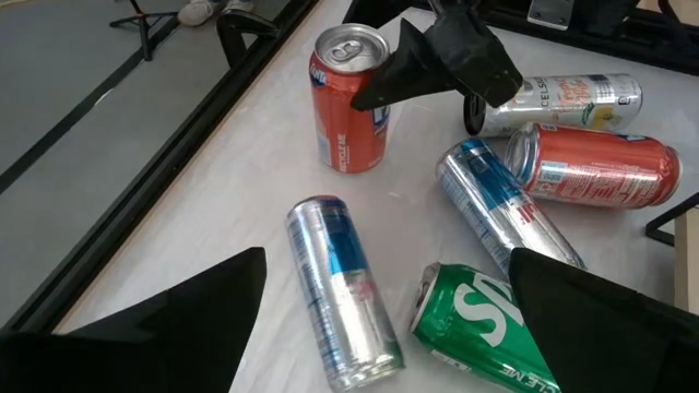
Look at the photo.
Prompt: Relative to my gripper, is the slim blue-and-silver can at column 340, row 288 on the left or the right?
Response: left

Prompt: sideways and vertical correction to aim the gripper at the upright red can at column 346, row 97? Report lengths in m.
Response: left by 0.015 meters; up by 0.038 meters

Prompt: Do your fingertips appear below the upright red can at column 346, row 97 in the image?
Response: yes

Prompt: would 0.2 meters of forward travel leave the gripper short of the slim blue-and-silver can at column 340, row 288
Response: no

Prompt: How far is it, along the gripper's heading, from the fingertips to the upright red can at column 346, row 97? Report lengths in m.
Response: 0.167 meters

